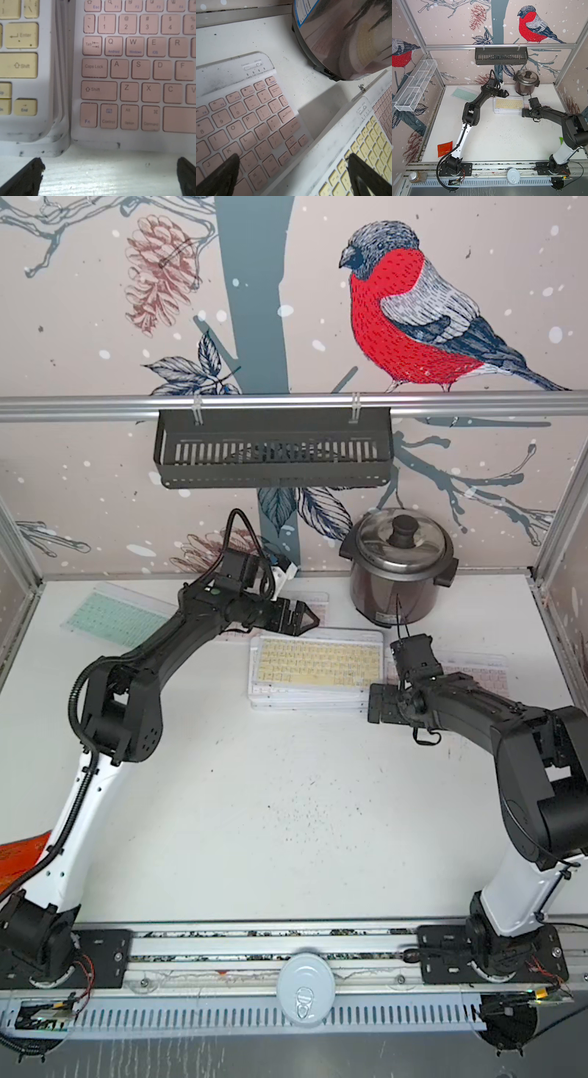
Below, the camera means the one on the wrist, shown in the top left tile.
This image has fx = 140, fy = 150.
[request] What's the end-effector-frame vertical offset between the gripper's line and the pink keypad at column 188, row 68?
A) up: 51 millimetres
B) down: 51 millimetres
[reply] A
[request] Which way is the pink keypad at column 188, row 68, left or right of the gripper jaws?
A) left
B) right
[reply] B
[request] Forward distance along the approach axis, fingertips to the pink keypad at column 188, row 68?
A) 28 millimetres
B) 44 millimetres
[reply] B
